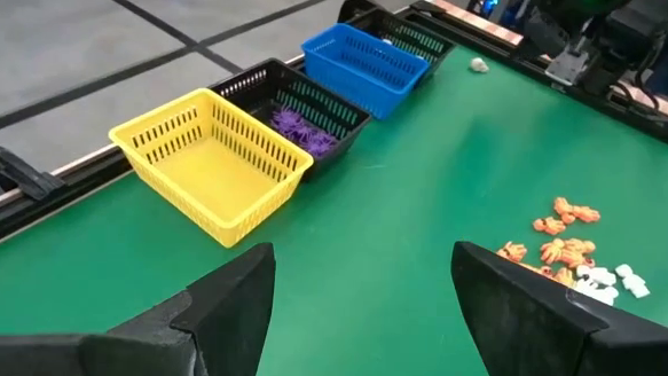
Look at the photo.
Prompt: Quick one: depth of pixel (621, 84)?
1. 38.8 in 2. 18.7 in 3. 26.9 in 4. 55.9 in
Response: 3. 26.9 in

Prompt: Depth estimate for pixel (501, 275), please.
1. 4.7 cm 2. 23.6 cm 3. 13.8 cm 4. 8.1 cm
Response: 4. 8.1 cm

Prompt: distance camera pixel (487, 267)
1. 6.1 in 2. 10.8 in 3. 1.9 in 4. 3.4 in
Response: 4. 3.4 in

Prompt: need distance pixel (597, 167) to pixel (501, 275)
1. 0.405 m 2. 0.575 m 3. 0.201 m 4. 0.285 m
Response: 2. 0.575 m

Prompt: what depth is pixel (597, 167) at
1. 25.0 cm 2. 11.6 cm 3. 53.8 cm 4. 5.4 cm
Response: 3. 53.8 cm

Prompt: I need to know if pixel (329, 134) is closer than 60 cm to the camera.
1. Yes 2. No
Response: 1. Yes

